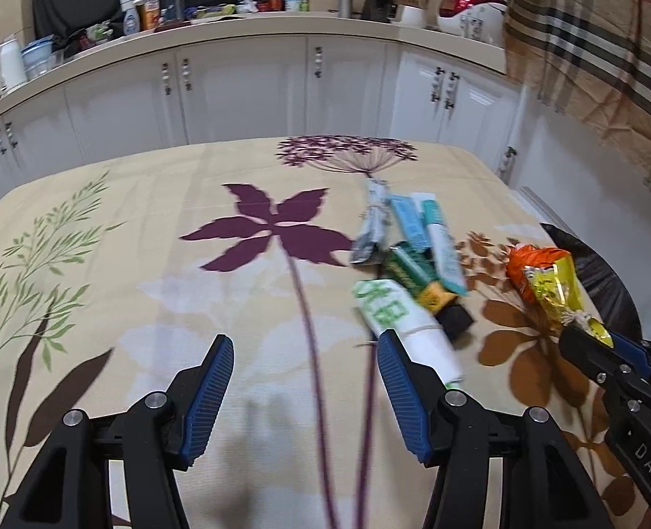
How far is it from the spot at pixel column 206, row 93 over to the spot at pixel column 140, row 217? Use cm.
83.9 cm
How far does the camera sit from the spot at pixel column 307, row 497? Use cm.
10.6 cm
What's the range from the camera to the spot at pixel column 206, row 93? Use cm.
83.8 cm
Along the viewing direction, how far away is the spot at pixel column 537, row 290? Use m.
0.149 m
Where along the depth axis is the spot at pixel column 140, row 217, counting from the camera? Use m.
0.232 m
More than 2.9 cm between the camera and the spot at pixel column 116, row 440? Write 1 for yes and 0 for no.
1
